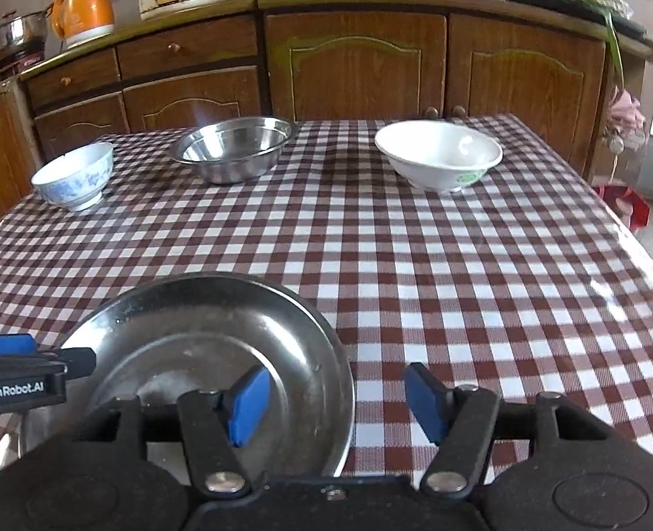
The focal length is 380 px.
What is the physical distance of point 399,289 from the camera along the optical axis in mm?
287

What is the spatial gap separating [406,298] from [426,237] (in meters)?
0.090

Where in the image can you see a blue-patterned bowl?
(72, 173)

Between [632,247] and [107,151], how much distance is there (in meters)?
0.634

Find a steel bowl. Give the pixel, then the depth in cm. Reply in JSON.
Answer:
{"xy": [232, 147], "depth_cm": 51.3}

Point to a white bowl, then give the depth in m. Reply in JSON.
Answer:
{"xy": [437, 153], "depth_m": 0.461}

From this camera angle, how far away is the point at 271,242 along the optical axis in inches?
13.75

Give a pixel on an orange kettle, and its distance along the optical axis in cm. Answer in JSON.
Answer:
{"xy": [83, 13], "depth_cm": 73.4}

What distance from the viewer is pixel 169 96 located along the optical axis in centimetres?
78.7

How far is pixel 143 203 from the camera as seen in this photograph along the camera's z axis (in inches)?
17.06

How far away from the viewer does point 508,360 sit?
22.4 cm

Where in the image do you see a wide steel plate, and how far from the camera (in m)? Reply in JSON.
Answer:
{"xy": [212, 331], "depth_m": 0.221}

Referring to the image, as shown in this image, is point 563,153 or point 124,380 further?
point 563,153

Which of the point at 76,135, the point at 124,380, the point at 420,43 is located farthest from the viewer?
the point at 76,135

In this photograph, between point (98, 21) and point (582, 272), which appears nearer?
point (582, 272)

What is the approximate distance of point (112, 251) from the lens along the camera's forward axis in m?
0.360

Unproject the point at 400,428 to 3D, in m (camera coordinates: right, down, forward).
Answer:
(0.041, 0.091, 0.194)

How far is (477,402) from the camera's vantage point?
0.082m

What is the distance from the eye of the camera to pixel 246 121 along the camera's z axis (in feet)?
1.686

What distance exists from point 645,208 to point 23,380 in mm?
1377

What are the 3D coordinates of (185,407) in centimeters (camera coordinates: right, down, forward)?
(-3.3, 3.3, 8.0)

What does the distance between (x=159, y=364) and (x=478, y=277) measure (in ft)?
0.807
